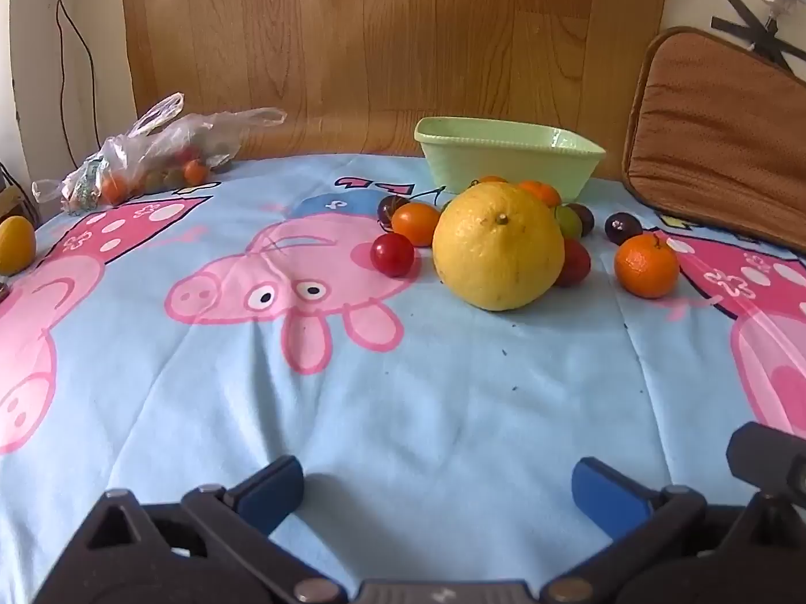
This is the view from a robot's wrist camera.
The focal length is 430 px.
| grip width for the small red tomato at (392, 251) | 1 inch. |
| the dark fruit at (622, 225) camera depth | 11 inches. |
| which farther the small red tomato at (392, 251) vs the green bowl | The green bowl. |
